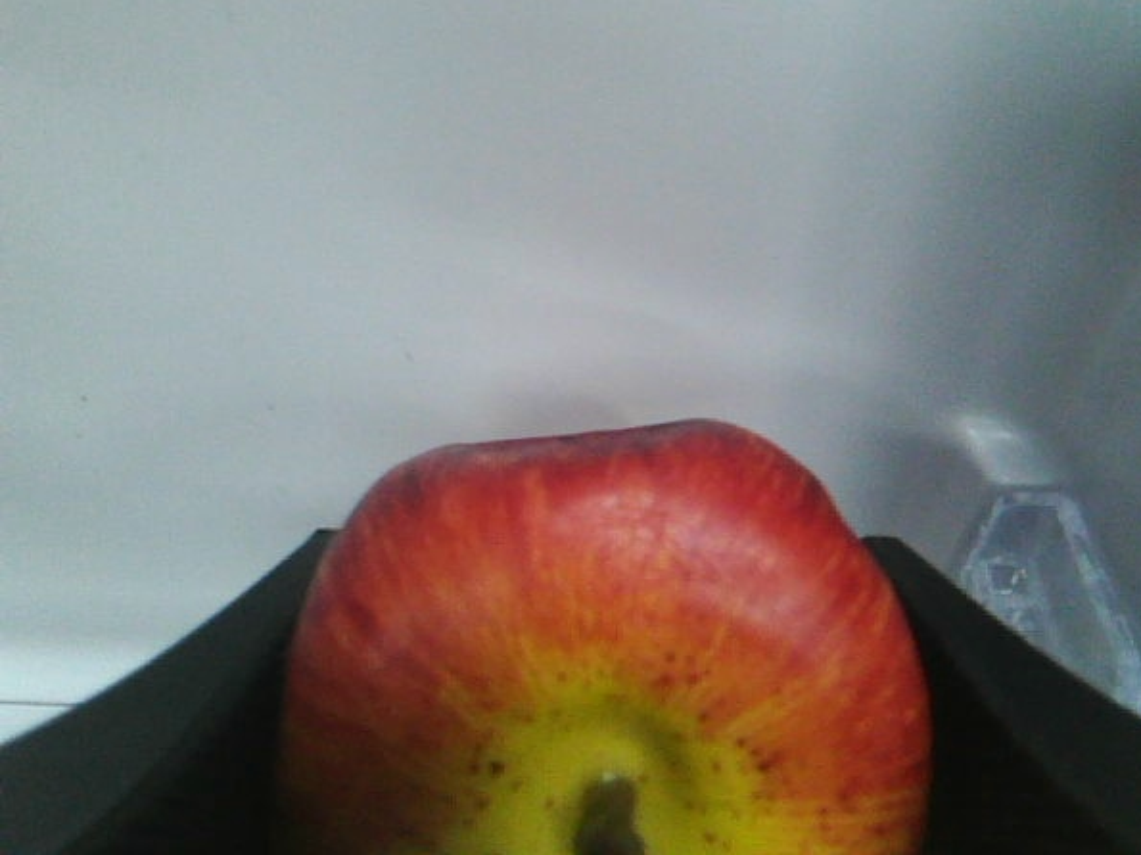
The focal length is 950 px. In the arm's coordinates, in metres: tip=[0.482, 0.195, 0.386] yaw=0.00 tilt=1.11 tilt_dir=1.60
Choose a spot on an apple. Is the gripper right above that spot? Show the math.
Apple: at (605, 645)
Where the gripper would land: (612, 598)
Error right in the picture ≈ 0.000 m
Error up in the picture ≈ -0.021 m
Picture right, in the arm's axes = (cos(yaw), sin(yaw)) = (cos(0.00), sin(0.00)) = (1.000, 0.000)
Picture up, in the arm's axes = (-sin(yaw), cos(yaw)) = (0.000, 1.000)
Move = error right * picture right + error up * picture up = 0.000 * (1.000, 0.000) + (-0.021) * (0.000, 1.000) = (0.000, -0.021) m
New position = tip + move = (0.482, 0.195) + (0.000, -0.021) = (0.482, 0.174) m
Length of the move = sqrt(0.000^2 + (-0.021)^2) = 0.021 m
Lined up (within 0.02 m)? 0.021 >= 0.02, so no
